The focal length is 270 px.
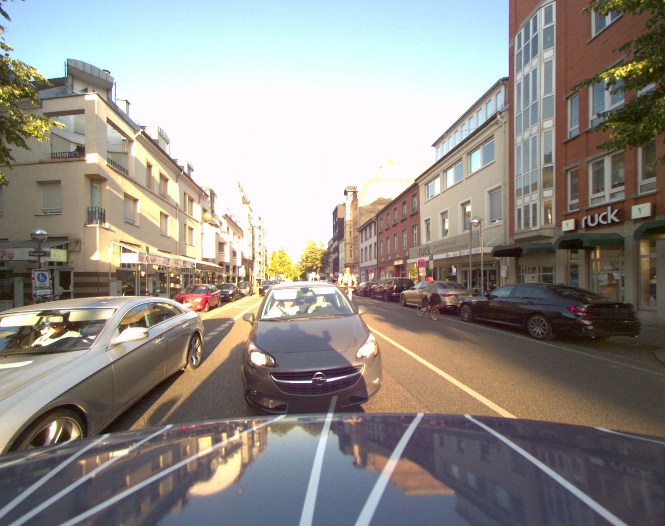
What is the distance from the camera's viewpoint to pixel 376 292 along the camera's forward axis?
2107 centimetres

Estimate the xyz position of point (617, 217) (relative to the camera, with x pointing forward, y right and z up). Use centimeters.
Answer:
(900, 938, 147)

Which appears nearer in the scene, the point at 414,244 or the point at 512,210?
the point at 512,210

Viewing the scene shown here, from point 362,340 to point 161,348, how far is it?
2720 mm

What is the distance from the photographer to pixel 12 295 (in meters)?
13.8

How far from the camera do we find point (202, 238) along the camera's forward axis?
2763 centimetres

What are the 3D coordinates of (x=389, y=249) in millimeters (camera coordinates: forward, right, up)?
(31387, 6600, 1471)

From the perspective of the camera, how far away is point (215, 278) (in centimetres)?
3212

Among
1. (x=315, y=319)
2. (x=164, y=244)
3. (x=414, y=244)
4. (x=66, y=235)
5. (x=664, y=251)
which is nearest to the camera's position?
(x=315, y=319)

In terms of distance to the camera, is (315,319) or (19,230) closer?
(315,319)

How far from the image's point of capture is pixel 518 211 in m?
12.5

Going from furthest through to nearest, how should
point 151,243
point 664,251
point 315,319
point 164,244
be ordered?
point 164,244 → point 151,243 → point 664,251 → point 315,319

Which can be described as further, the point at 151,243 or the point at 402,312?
the point at 151,243

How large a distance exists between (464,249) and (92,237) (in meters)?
18.9

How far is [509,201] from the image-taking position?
1361cm

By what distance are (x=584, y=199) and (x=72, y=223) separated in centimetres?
2190

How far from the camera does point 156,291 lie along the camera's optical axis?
18.2 metres

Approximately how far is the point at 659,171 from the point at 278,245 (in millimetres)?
65125

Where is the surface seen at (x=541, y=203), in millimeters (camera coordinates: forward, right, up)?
(11381, 8673, 2418)

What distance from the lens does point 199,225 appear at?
87.1 ft

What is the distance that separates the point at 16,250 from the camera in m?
11.7

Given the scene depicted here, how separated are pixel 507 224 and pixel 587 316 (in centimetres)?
905

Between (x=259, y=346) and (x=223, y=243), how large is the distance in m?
34.3
